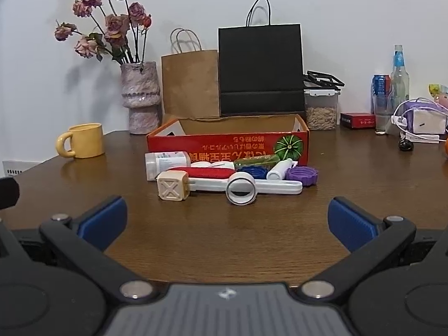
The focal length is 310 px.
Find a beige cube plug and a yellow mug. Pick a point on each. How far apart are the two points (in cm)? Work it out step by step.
Beige cube plug: at (172, 186), depth ≈ 46.8 cm
Yellow mug: at (85, 140), depth ≈ 73.5 cm
Difference in the image plane ≈ 28.8 cm
Depth difference = 73.5 − 46.8 = 26.7 cm
Distance = √(difference in the image plane² + depth difference²) = √(28.8² + 26.7²) = 39.3 cm
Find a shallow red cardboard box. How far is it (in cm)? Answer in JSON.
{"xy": [228, 144], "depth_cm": 60.8}
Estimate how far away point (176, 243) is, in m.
0.35
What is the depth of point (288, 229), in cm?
36.7
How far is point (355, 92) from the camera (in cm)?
97.9
